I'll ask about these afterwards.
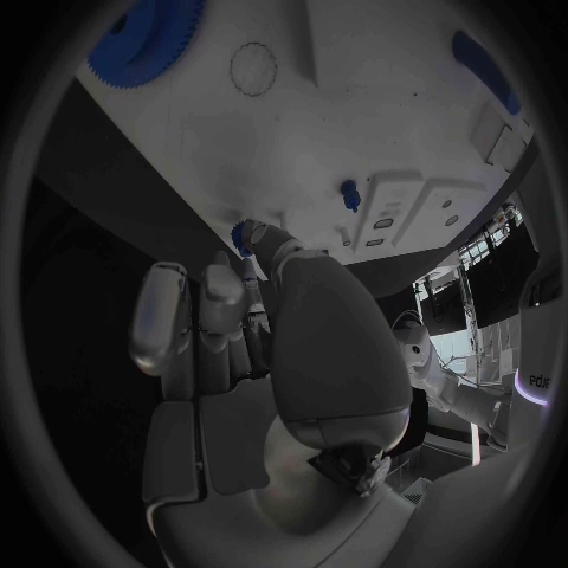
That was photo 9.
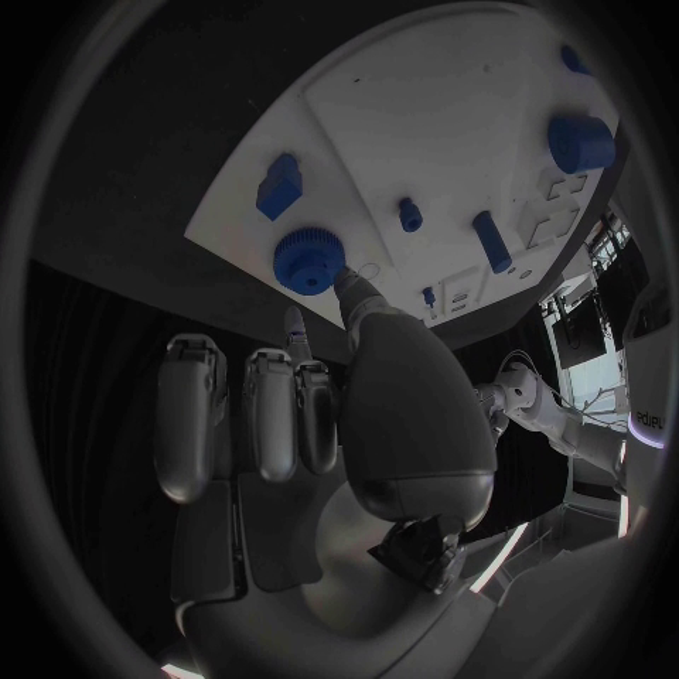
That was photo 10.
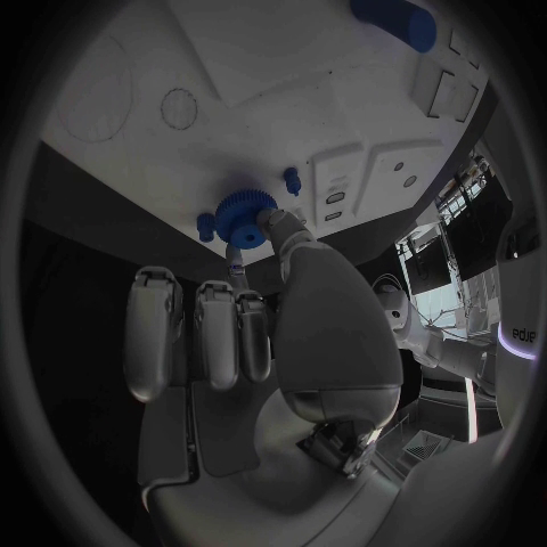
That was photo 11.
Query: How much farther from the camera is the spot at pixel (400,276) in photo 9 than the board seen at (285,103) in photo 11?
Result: 28.6 cm.
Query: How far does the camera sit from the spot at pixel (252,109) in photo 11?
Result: About 7.7 cm.
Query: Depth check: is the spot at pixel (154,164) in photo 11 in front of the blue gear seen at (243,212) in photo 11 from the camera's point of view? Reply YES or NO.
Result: YES.
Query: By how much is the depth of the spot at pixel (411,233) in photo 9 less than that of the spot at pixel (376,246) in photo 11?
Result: 25.0 cm.
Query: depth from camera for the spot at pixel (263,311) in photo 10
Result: About 22.8 cm.
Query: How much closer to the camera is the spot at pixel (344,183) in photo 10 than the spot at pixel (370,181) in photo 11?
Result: 4.2 cm.
